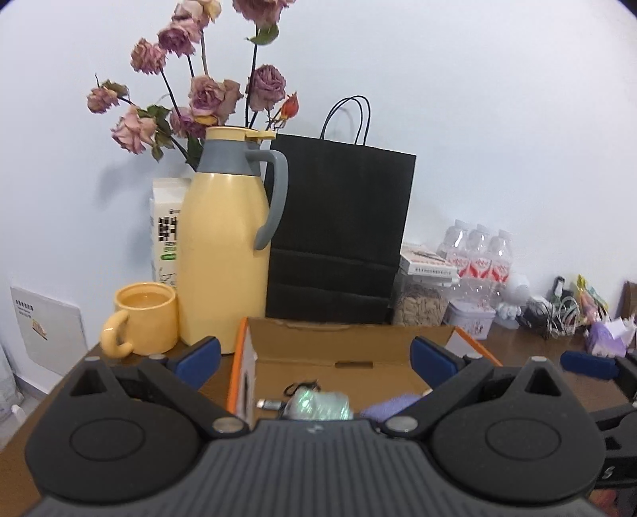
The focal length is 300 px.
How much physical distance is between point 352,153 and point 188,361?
0.456 m

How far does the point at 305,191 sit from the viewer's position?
1.645ft

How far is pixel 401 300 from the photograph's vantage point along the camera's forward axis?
54.2 cm

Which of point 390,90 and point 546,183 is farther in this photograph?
point 546,183

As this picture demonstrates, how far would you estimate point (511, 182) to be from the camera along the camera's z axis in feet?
1.945

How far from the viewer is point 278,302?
1.790 ft

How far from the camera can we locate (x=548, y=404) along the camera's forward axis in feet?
0.168

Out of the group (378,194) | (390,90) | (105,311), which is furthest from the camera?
(105,311)

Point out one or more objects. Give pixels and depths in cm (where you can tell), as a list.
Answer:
- black cable (289, 389)
- open cardboard box (350, 350): 41.9 cm
- black paper bag (339, 239): 52.0 cm
- yellow mug (143, 318): 34.5 cm
- yellow jug (227, 247): 36.7 cm
- purple cloth (392, 406)

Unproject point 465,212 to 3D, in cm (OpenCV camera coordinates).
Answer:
(34.3, -12.1, 61.8)

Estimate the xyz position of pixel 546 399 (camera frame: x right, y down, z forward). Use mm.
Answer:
(59, 35, 54)

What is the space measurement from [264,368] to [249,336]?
0.172ft

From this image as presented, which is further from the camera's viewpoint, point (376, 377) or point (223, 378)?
point (376, 377)

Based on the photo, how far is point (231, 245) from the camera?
1.206 ft

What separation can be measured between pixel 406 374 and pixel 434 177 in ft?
1.375

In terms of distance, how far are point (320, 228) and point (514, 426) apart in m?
0.481

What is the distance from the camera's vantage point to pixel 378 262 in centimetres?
52.5

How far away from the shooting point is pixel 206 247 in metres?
0.363
